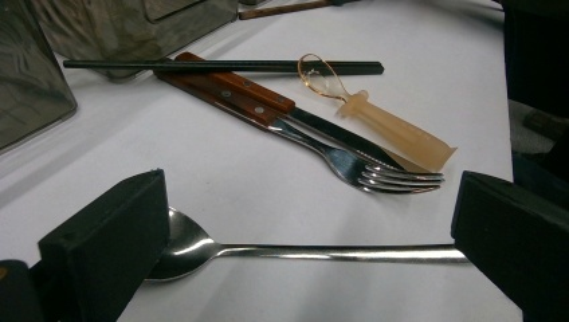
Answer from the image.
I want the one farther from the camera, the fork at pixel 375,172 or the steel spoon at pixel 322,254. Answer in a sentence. Comparing the steel spoon at pixel 322,254 and the fork at pixel 375,172, the more distant object is the fork.
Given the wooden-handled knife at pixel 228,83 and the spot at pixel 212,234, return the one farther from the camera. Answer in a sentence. Comparing the spot at pixel 212,234 and the wooden-handled knife at pixel 228,83, the more distant object is the wooden-handled knife at pixel 228,83.
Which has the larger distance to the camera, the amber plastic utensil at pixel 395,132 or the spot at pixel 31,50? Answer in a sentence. Ranking the amber plastic utensil at pixel 395,132 and the spot at pixel 31,50 by depth, the farther comes out as the amber plastic utensil at pixel 395,132.
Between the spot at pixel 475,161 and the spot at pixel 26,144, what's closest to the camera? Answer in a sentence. The nearer to the camera, of the spot at pixel 475,161 and the spot at pixel 26,144, is the spot at pixel 26,144.
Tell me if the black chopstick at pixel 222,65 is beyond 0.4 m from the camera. no
